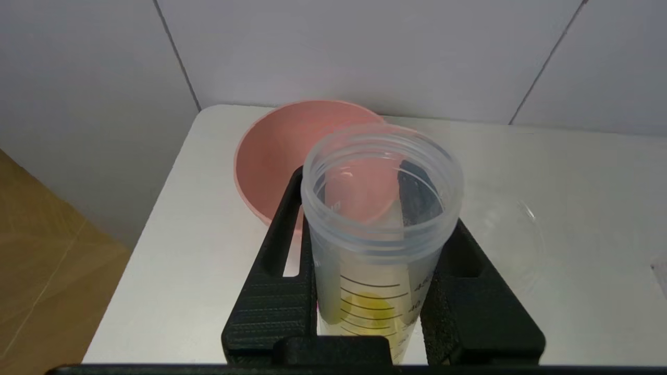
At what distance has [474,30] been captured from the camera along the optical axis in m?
0.33

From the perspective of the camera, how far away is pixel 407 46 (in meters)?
0.35

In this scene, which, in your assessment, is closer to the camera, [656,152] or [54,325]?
[656,152]

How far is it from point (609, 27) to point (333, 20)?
25.9 centimetres

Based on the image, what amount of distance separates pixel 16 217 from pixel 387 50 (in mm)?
1523

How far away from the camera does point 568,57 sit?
339 millimetres

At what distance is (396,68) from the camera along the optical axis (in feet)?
1.22

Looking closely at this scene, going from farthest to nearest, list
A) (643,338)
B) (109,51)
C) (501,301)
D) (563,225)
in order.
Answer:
1. (109,51)
2. (563,225)
3. (643,338)
4. (501,301)

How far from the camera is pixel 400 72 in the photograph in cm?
37.6

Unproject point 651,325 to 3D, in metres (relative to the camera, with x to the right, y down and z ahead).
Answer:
(0.277, 0.121, 0.288)

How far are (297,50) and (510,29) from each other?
215mm

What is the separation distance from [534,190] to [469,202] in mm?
77

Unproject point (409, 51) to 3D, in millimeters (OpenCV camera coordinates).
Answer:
(84, -140, 354)

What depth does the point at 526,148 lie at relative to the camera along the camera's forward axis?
0.40 m

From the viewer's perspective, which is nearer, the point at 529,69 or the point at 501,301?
the point at 501,301

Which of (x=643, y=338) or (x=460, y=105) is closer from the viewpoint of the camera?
(x=643, y=338)

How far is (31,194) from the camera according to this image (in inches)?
50.90

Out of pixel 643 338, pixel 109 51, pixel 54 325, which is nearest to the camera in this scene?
pixel 643 338

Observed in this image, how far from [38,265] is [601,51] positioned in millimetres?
1534

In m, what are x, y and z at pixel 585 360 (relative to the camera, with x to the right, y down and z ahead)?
(0.210, 0.144, 0.273)

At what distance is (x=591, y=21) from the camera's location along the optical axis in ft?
1.01

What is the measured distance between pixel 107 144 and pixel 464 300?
624mm

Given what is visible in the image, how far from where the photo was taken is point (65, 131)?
52.8 cm
